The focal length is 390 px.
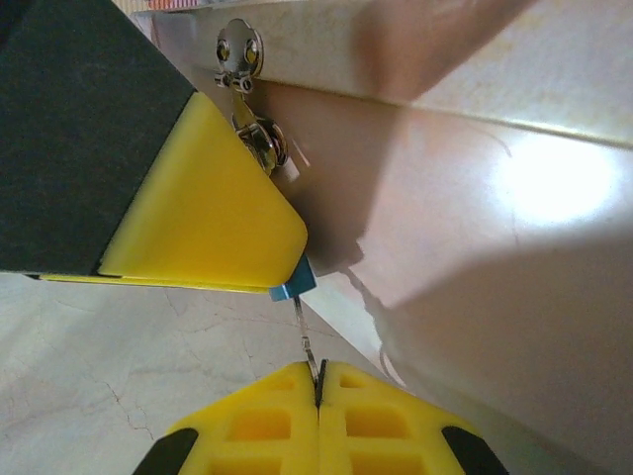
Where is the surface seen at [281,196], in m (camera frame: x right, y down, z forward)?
(-0.006, -0.009, 0.082)

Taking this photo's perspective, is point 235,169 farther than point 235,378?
No

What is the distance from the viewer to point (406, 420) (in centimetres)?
6.7

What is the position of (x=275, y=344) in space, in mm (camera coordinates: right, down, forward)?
(-21, 62, 226)

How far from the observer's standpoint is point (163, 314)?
293 millimetres

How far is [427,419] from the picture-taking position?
0.066 m

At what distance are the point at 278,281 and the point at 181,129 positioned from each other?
0.040 meters

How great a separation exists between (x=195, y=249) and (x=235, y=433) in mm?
33

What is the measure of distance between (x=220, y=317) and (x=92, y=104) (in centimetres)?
21.8

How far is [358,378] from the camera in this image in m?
0.081

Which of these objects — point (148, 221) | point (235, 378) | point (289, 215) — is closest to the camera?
point (148, 221)

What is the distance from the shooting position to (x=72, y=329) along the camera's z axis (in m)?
0.344

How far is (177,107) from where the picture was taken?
65 mm

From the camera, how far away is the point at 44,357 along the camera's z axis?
0.339 m

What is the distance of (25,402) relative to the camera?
0.314 m

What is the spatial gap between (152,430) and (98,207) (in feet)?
0.719

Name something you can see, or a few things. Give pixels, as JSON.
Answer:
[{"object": "thin silver key", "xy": [305, 336]}]

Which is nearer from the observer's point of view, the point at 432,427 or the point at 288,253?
the point at 432,427
